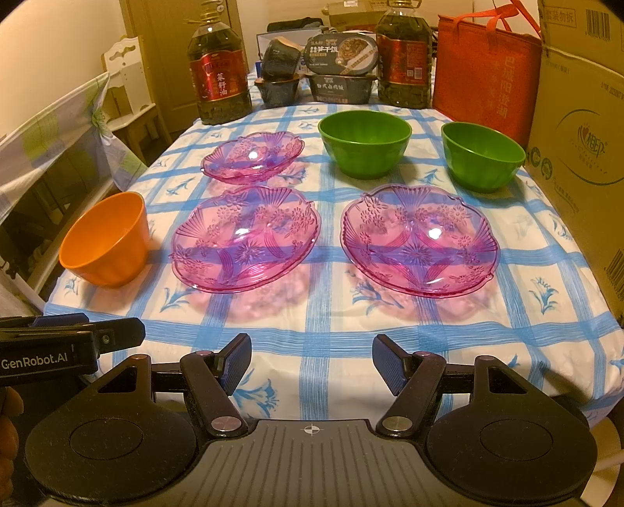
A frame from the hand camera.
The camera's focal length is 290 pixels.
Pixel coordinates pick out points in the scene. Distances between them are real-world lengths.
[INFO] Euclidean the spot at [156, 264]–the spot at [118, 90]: 175.1 cm.
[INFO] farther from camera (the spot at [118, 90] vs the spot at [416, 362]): The spot at [118, 90].
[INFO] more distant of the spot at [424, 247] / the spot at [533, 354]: The spot at [424, 247].
